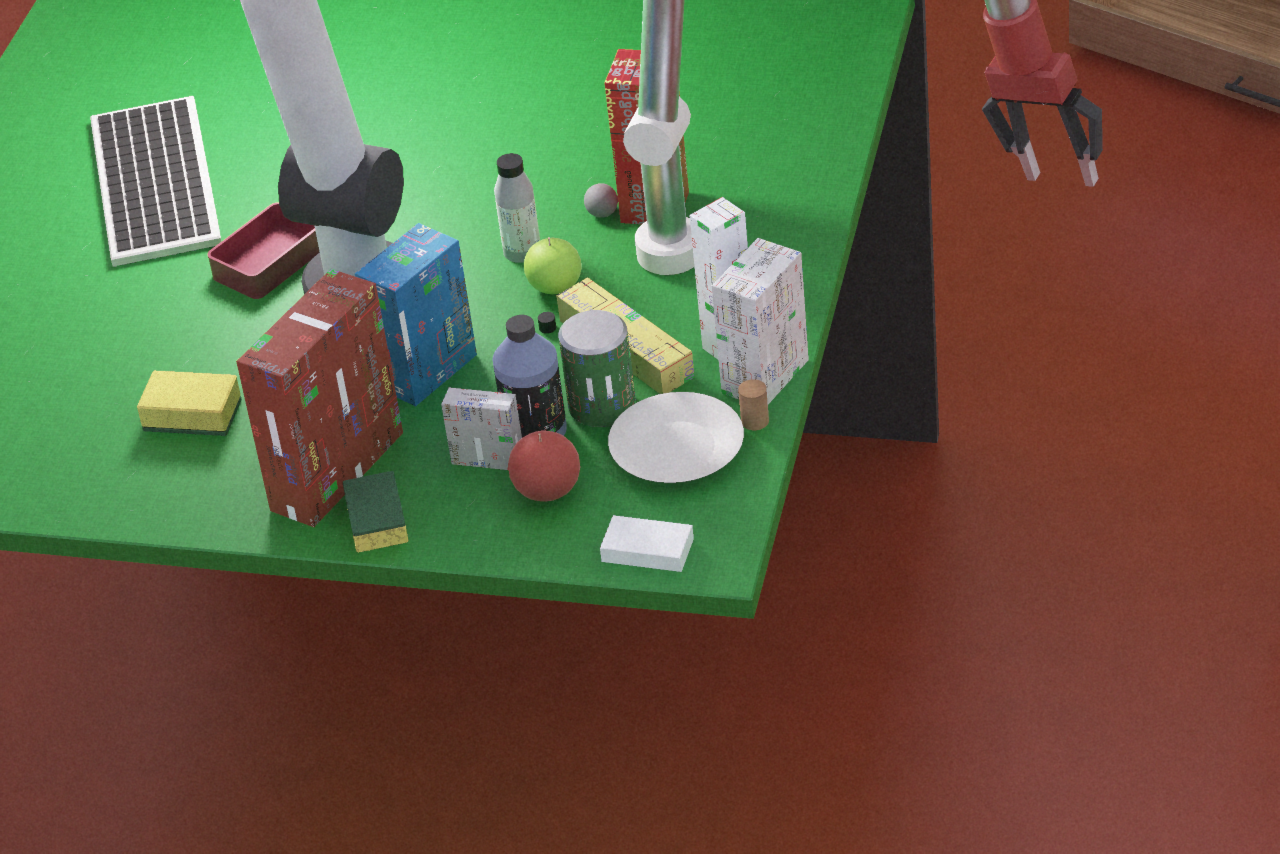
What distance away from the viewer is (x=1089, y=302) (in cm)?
466.8

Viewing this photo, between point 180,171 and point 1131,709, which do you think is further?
point 1131,709

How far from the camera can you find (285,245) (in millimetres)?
3662

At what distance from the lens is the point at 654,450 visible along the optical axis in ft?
10.935

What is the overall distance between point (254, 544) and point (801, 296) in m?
0.642

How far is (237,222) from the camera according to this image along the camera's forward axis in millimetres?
3709

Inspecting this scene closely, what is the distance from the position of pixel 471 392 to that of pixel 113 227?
0.629 metres

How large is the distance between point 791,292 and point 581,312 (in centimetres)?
22.6

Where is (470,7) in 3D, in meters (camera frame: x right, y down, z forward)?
(-0.218, -0.539, 4.010)

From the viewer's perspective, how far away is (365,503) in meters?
3.271

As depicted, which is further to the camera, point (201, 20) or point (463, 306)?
point (201, 20)

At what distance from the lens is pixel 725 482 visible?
10.798 feet

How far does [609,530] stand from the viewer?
10.567ft

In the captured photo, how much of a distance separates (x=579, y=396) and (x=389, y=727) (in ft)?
3.077

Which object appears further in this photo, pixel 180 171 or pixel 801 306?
pixel 180 171

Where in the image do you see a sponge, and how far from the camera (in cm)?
(375,511), 326.1 cm

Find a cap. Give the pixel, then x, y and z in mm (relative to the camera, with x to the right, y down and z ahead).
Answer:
(547, 322), at (-103, -117, 3492)

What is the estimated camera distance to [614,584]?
319.0cm

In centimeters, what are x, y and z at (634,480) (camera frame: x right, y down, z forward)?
(-0.6, 5.7, 330.6)
